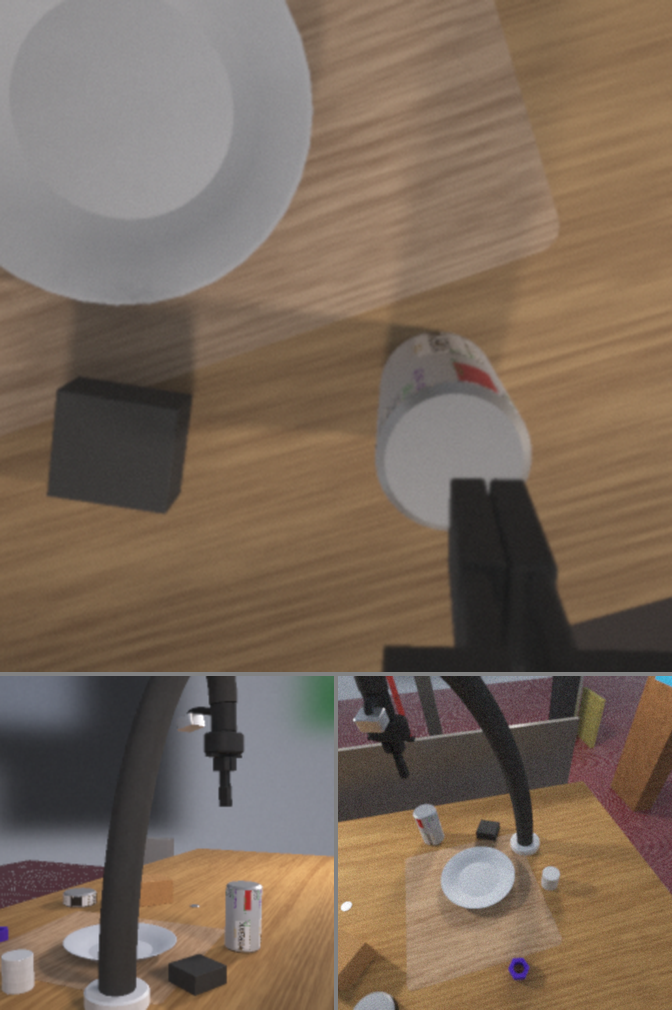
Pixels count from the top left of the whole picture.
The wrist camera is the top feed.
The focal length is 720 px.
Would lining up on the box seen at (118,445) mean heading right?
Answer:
Nope.
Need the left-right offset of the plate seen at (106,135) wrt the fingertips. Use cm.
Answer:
Should be 18.0 centimeters to the left.
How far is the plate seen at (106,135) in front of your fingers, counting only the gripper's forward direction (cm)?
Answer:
The plate seen at (106,135) is 25.0 centimeters ahead.
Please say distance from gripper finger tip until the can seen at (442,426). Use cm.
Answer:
Distance is 14.4 centimeters.
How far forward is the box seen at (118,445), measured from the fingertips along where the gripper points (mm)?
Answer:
Estimated 228 millimeters.
